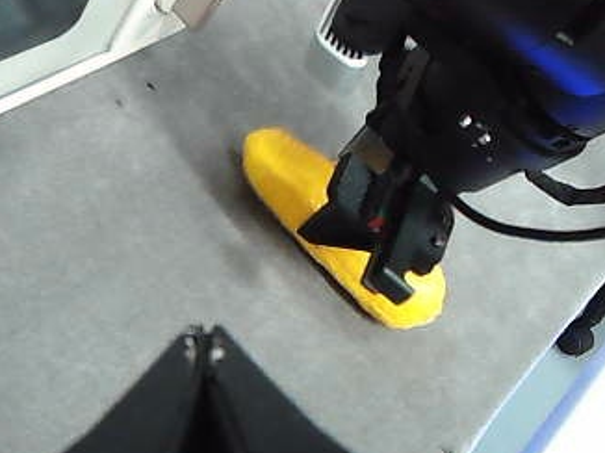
How much more forward travel do the fingers need to be level with the corn at 310,212?
Answer:
0.290 meters
Sighting down the gripper, is the corn at 310,212 within 0.05 meters of that line?
Answer:
No
